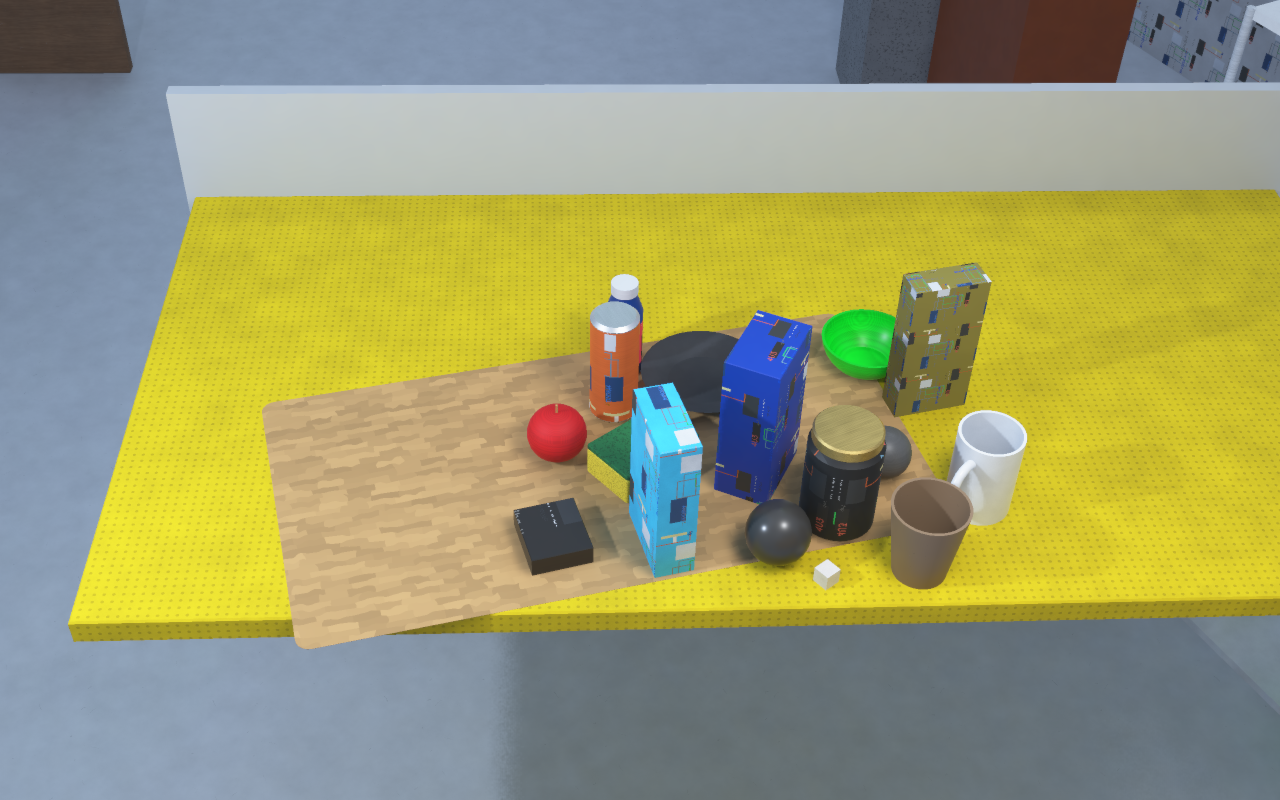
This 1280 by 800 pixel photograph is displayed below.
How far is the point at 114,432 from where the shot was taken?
2879 mm

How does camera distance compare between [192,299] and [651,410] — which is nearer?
[651,410]

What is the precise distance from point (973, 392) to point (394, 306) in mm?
687

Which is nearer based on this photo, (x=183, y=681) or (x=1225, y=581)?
(x=1225, y=581)

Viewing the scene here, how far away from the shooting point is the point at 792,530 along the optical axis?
1.491 m

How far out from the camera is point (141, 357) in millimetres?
3044

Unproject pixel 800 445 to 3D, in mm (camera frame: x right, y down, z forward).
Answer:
(175, 50, 1667)

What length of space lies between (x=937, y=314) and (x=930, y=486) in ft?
0.684

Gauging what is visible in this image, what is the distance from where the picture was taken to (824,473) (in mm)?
1501

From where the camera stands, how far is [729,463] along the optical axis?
1579 millimetres

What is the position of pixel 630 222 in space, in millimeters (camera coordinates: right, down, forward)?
(-12, -229, 1975)

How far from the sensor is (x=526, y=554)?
152.4cm

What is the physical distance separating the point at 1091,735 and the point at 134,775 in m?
1.480

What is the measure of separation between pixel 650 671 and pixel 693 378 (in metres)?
0.881

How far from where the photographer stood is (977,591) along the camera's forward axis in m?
1.516

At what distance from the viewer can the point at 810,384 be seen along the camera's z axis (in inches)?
68.66

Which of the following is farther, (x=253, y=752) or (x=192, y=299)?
(x=253, y=752)
